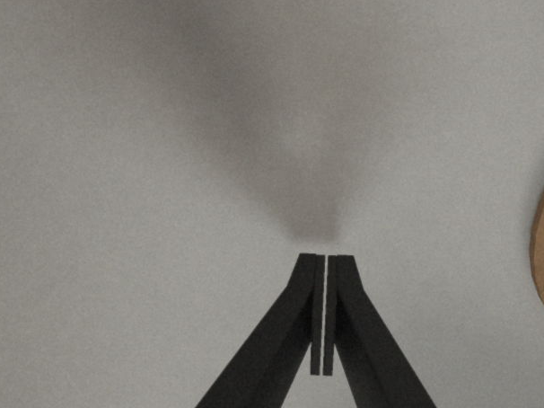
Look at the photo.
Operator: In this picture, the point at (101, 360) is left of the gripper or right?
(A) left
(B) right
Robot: (A)
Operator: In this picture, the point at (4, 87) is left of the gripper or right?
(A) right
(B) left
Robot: (B)
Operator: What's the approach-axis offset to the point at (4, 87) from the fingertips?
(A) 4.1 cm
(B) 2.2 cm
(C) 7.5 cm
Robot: (B)
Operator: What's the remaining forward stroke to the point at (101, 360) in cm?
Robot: 1.8 cm
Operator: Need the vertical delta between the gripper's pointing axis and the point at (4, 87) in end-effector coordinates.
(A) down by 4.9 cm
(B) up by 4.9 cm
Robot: (B)
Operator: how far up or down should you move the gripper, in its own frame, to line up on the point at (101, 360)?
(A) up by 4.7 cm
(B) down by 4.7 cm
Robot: (B)
